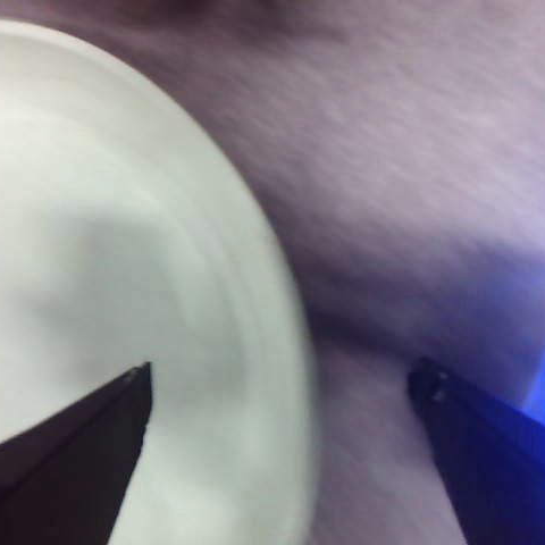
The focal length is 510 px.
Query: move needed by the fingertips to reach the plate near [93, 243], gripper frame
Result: Left by 5.9 centimetres, up by 2.5 centimetres, forward by 3.7 centimetres
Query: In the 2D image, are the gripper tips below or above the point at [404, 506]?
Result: Above
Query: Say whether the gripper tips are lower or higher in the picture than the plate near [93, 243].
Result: Lower
